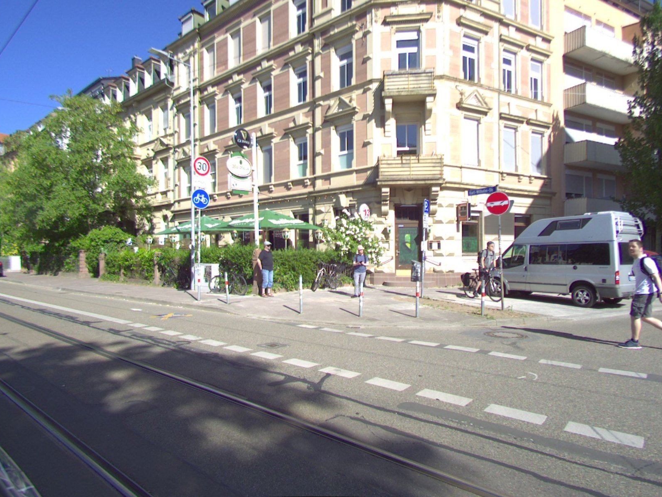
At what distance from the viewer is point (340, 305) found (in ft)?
39.1

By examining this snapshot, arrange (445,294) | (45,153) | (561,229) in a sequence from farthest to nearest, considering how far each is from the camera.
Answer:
(45,153) → (445,294) → (561,229)

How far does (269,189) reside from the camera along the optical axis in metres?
22.2

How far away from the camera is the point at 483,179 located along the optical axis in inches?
735

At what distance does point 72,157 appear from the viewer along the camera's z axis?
24151mm

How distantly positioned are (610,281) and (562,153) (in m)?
12.1

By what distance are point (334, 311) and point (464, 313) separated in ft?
11.0

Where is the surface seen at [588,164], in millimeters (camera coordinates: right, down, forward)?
(13306, -4225, 21679)

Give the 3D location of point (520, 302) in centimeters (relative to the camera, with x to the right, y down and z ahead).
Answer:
(632, 174, 1400)

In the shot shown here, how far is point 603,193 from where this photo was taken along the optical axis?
77.2ft

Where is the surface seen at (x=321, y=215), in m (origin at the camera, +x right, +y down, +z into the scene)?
(-0.47, -1.56, 19.82)

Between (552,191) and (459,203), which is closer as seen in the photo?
(459,203)

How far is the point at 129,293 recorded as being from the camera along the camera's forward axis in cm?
1628

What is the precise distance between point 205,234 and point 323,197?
7.20 metres

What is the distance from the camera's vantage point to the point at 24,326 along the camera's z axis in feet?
29.3

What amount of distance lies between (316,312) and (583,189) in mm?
18996

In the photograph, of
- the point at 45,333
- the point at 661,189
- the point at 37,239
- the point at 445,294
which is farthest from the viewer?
the point at 37,239

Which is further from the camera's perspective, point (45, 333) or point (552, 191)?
point (552, 191)

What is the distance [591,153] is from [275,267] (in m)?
17.3

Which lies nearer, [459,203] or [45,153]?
[459,203]

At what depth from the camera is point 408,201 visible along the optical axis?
693 inches

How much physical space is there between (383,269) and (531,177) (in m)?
9.04

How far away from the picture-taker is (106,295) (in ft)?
51.4
